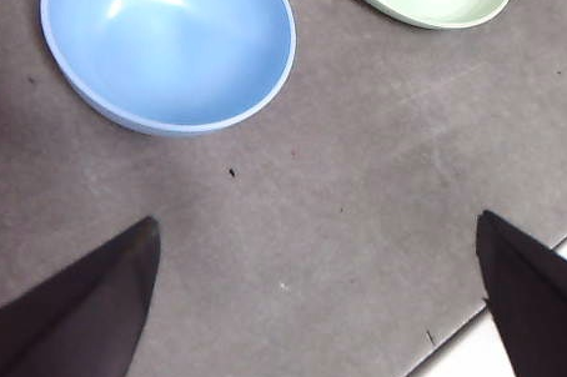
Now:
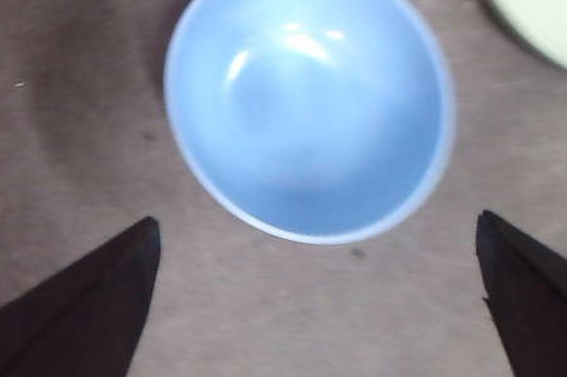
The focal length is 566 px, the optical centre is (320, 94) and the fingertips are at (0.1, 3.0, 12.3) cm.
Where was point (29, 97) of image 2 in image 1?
out of view
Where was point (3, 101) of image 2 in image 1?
out of view
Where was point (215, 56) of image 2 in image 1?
[89, 2]
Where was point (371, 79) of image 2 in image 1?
[228, 23]
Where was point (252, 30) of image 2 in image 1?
out of view
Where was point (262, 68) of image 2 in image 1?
[132, 14]
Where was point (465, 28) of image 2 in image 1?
out of view
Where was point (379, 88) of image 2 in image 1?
[236, 29]
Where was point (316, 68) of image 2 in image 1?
[180, 15]
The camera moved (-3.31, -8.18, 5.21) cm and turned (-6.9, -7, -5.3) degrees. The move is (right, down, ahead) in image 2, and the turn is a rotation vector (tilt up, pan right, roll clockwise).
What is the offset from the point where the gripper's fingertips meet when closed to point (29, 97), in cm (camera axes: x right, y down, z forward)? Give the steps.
Same point in image 1: out of view, so can't triangulate
Estimated depth ≈ 27.1 cm
Right of the camera = (x - centre x) * depth / focal length = (29 - 320) * 27.1 / 566 = -13.9 cm
Down from the camera = (y - centre y) * depth / focal length = (97 - 94) * 27.1 / 566 = 0.1 cm
Offset = (right, down, depth) - fingertips = (-13.9, 0.1, 27.1) - (0.1, 3.0, 12.3) = (-14.0, -2.9, 14.8) cm
If I closed now, would that point be between the fingertips? no
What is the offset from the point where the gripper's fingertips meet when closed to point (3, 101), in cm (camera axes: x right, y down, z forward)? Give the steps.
Same point in image 1: out of view, so can't triangulate
Estimated depth ≈ 26.8 cm
Right of the camera = (x - centre x) * depth / focal length = (3 - 320) * 26.8 / 566 = -15.0 cm
Down from the camera = (y - centre y) * depth / focal length = (101 - 94) * 26.8 / 566 = 0.3 cm
Offset = (right, down, depth) - fingertips = (-15.0, 0.3, 26.8) - (0.1, 3.0, 12.3) = (-15.1, -2.7, 14.5) cm
If I closed now, would that point be between the fingertips? no
